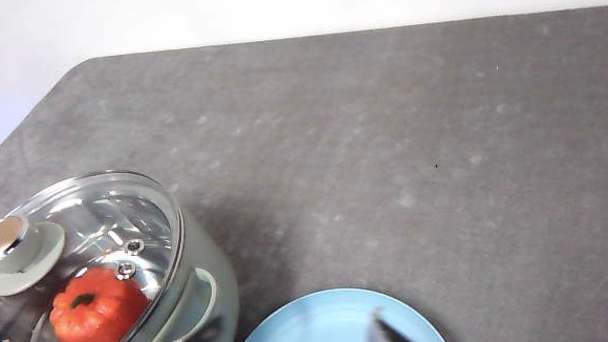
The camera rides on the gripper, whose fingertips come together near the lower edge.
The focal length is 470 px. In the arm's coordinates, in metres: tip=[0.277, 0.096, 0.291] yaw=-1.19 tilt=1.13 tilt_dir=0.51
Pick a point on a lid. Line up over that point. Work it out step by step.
Lid: at (102, 233)
Going straight down, the gripper lands: below the picture
Offset right in the picture ≈ -0.258 m
Offset up in the picture ≈ 0.263 m
Picture right, in the arm's axes = (cos(yaw), sin(yaw)) = (cos(-1.19), sin(-1.19)) = (0.372, -0.928)
Picture up, in the arm's axes = (-sin(yaw), cos(yaw)) = (0.928, 0.372)
Move = offset right * picture right + offset up * picture up = -0.258 * (0.372, -0.928) + 0.263 * (0.928, 0.372) = (0.148, 0.337) m
Target = tip + move = (0.277, 0.096) + (0.148, 0.337) = (0.425, 0.433) m
Length of the move = sqrt(0.148^2 + 0.337^2) = 0.368 m
Lined up to begin with (within 0.02 m)? 0.368 >= 0.02, so no
